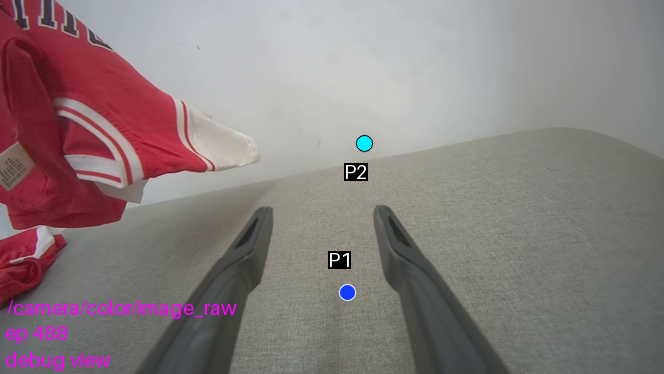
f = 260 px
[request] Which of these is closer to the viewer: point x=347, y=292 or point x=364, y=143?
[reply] Point x=347, y=292 is closer.
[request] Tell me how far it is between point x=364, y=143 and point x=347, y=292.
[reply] Around 38.7 cm, point to point.
